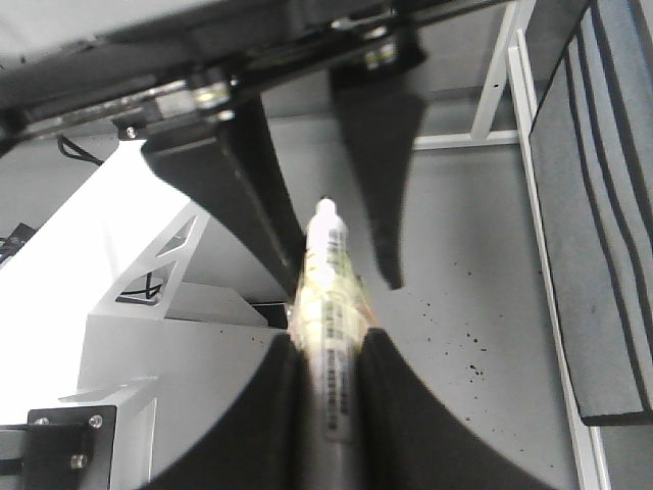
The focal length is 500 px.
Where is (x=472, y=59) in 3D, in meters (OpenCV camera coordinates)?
(0.293, -0.360, 1.037)

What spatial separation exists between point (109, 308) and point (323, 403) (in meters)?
0.447

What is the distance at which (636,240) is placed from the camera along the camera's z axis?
441 millimetres

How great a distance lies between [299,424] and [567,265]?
0.580 meters

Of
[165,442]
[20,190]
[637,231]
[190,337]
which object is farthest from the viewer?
[20,190]

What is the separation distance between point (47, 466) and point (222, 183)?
26.7 centimetres

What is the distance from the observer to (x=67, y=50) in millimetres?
108

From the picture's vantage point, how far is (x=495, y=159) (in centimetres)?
119.8

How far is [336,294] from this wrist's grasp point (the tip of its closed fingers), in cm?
1.8

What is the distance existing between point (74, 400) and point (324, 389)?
0.377 m

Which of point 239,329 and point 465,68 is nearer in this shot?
point 239,329

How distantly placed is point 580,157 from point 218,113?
0.522 m

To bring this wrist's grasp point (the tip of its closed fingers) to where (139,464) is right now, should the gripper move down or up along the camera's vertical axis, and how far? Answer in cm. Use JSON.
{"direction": "down", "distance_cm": 17.5}

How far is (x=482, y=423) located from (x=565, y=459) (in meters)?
0.165

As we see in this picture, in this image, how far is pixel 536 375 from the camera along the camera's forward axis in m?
1.031

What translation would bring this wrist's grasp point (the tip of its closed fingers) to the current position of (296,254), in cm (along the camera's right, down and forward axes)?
(-1.0, -2.6, 2.5)

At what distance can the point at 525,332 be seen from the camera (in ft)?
3.480

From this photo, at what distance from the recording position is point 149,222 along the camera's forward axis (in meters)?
0.448

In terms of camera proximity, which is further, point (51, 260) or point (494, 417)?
point (494, 417)

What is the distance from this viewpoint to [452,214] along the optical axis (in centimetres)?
117.2

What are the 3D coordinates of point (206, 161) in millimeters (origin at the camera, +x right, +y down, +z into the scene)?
(-28, -16, 114)

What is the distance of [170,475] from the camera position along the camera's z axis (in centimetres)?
6.4

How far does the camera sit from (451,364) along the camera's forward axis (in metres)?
1.056

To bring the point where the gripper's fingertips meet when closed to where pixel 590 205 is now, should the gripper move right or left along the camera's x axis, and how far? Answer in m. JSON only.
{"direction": "right", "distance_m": 0.268}

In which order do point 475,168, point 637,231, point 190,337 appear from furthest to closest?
1. point 475,168
2. point 190,337
3. point 637,231

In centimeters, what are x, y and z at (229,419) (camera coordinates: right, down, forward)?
(-1.6, 2.9, 7.9)

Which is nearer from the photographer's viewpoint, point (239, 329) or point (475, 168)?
point (239, 329)
